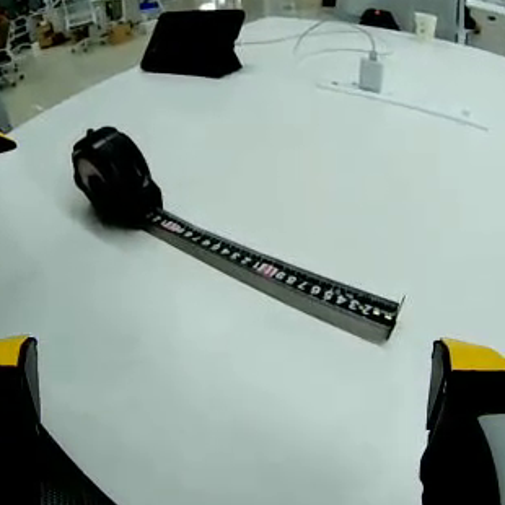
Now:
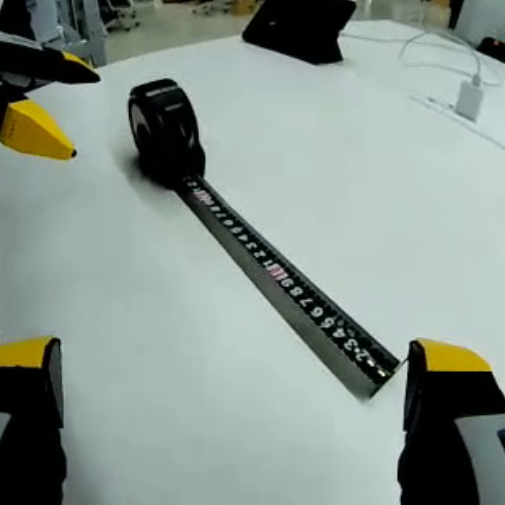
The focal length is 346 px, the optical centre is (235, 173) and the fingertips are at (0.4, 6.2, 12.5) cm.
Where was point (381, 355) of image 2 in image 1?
[382, 304]
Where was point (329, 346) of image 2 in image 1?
[335, 311]
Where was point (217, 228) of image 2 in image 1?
[196, 251]
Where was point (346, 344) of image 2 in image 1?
[350, 306]
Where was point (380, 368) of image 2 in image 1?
[386, 314]
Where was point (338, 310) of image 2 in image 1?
[332, 282]
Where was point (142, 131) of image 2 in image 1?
[96, 182]
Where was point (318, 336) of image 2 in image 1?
[325, 308]
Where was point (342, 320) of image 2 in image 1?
[339, 288]
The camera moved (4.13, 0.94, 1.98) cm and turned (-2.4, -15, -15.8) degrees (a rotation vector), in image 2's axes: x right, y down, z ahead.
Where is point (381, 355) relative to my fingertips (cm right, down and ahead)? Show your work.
Same point in image 1: (382, 304)
Lens distortion: too large to triangulate
Depth ≈ 16.3 cm
Right of the camera ≈ 8.2 cm
Down from the camera ≈ 10.3 cm
Offset = (right, down, depth) − fingertips = (8.2, 10.3, 16.3) − (0.4, 6.2, 12.5) = (7.8, 4.1, 3.8) cm
Would the fingertips close on that exact spot? no
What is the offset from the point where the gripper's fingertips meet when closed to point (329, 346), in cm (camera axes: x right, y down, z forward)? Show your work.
Same point in image 1: (335, 311)
Lens distortion: noticeable, but triangulation still works here
Without the rotation = (335, 311) rotated by (2.4, 15, 15.8) degrees = (394, 344)
Shift in x = 394 − 329 = 65 px
Pixels from centre = 394 − 235 = 159 px
Depth = (focal length × move right − pixels from centre × move ahead) / shift = (346 × 4.13 − 159 × 1.98) / 65 = (1428.98 − 314.82) / 65 = 1114.16 / 65 = 17.1 cm
Right of the camera ≈ 5.3 cm
Down from the camera ≈ 9.6 cm
Offset = (right, down, depth) − fingertips = (5.3, 9.6, 17.1) − (0.4, 6.2, 12.5) = (4.9, 3.4, 4.6) cm
Would the fingertips close on that exact spot? no
